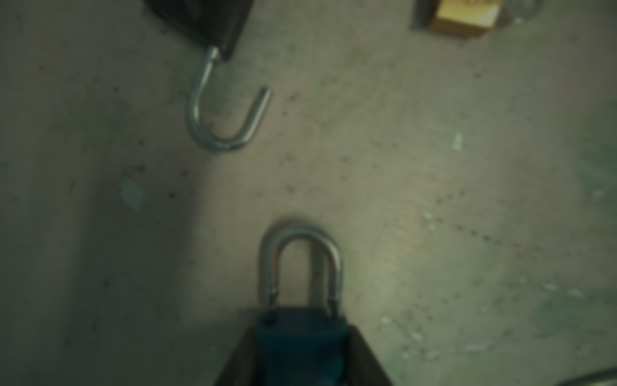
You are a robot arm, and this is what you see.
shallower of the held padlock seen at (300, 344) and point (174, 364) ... The held padlock seen at (300, 344)
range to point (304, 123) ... 3.4 inches
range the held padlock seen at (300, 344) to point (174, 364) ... 2.7 inches
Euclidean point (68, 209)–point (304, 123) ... 4.2 inches
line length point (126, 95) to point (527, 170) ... 6.5 inches
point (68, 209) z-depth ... 3.7 inches
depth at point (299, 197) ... 3.6 inches
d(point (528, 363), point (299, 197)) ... 5.1 inches
